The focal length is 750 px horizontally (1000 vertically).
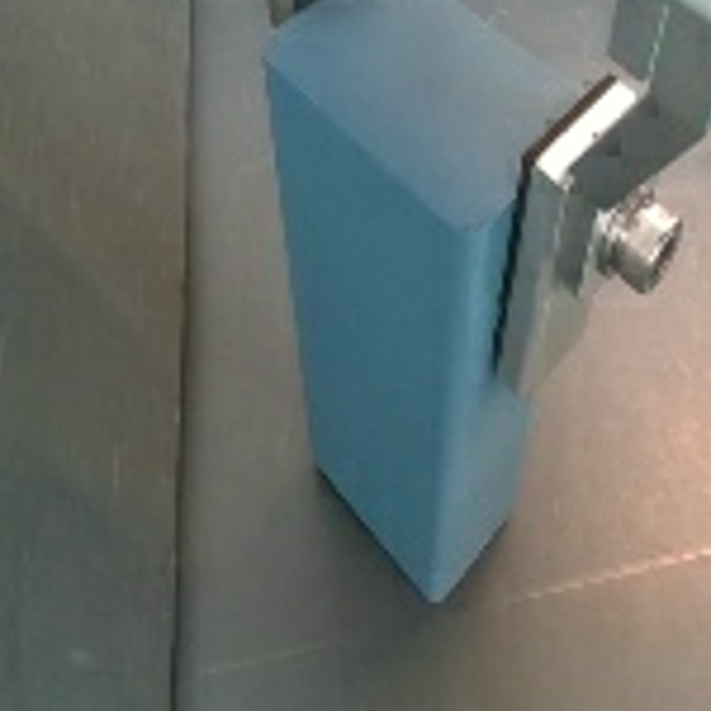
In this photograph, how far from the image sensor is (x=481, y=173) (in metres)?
0.12

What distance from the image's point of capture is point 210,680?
0.18 meters

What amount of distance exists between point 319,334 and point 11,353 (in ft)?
0.25

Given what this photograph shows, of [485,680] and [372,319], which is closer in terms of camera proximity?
[372,319]

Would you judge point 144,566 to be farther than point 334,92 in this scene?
Yes

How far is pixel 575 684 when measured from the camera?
174mm

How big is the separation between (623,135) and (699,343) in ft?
0.45

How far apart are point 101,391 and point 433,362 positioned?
0.10 m

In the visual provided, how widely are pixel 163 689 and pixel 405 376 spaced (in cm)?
8.2

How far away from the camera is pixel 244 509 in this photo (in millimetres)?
204

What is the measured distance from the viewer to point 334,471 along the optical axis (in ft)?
0.65

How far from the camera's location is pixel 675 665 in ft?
0.57

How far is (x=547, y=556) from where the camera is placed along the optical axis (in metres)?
0.19

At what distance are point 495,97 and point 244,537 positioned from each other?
4.54 inches

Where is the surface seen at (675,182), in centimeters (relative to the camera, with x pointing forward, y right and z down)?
(25.4, 11.1, -4.5)

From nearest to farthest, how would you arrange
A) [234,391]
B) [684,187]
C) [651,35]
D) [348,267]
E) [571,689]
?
[651,35], [348,267], [571,689], [234,391], [684,187]

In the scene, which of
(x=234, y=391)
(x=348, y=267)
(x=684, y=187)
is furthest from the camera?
(x=684, y=187)

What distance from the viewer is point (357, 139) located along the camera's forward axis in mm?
121

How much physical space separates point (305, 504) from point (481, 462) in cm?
6.1

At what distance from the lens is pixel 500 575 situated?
0.19 metres

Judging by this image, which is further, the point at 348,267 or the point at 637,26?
the point at 348,267

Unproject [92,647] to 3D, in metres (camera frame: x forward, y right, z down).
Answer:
(0.162, -0.058, 0.048)

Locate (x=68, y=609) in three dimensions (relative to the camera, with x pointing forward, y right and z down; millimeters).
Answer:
(162, -62, 42)
